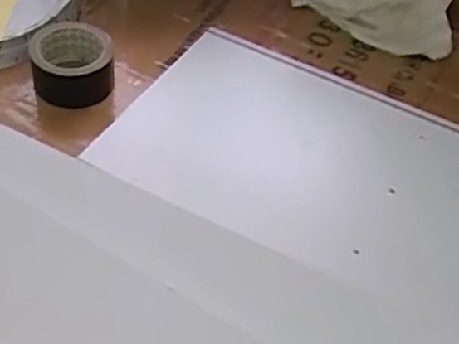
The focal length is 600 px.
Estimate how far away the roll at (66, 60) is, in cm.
69.4
